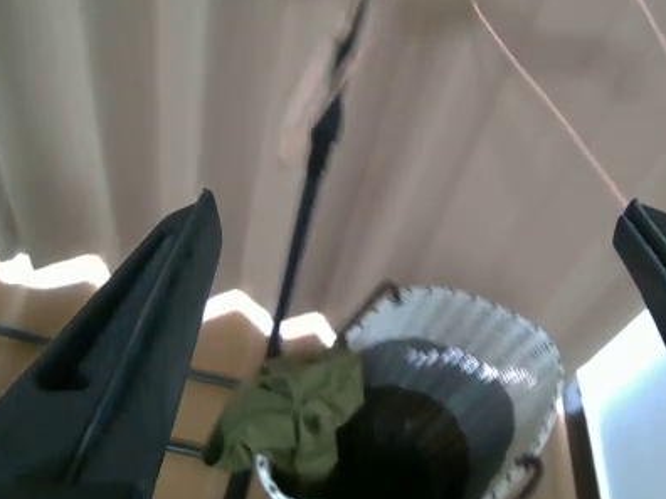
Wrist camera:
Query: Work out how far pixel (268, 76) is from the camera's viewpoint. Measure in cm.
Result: The depth is 86.0 centimetres.
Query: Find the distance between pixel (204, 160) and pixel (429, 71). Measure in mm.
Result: Roughly 434 millimetres in a straight line.
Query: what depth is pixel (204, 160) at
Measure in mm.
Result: Pixel (204, 160) sits about 1010 millimetres away.
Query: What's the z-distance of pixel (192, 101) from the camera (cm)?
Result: Close to 91.7 centimetres.
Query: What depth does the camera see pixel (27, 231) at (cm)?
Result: It's 114.6 centimetres away.
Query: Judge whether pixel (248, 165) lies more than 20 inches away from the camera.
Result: Yes
